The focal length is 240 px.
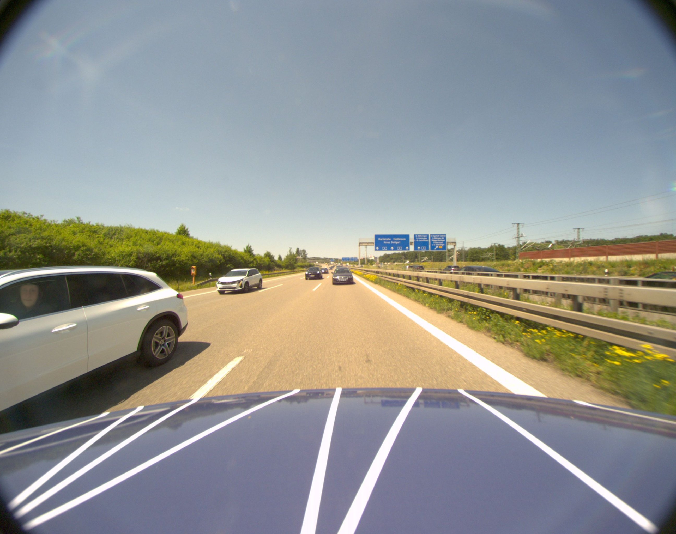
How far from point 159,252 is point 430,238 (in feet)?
180

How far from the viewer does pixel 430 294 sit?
356 inches

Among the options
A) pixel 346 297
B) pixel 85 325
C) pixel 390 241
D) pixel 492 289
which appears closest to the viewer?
pixel 85 325

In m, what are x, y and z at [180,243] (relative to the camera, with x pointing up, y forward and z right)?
(3.99, 35.57, -23.83)

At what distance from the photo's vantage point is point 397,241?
5993cm

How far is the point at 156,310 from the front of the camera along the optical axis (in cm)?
391

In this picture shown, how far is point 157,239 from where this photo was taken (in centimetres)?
3266

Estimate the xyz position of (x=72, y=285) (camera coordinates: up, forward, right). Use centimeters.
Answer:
(-20, 293, -329)

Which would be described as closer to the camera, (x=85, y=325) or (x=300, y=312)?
(x=85, y=325)

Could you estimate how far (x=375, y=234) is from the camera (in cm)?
5996

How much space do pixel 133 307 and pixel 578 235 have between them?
10241cm

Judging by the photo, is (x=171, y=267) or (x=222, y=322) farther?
(x=171, y=267)

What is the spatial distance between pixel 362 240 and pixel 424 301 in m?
51.8

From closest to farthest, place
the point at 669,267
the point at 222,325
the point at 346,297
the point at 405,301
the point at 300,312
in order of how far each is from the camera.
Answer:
the point at 222,325 < the point at 300,312 < the point at 405,301 < the point at 346,297 < the point at 669,267

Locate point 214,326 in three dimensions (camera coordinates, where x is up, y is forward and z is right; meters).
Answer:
(-1.70, 7.14, -3.76)

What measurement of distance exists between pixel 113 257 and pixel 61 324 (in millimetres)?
27067

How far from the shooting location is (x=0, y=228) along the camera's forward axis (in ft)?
51.1

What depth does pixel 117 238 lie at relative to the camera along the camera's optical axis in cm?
2821

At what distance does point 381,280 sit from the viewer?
18631mm

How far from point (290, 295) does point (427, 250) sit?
5271 centimetres

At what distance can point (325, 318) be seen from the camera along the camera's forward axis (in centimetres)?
773

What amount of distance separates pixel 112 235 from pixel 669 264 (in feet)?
207

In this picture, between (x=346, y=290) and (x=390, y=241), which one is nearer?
(x=346, y=290)
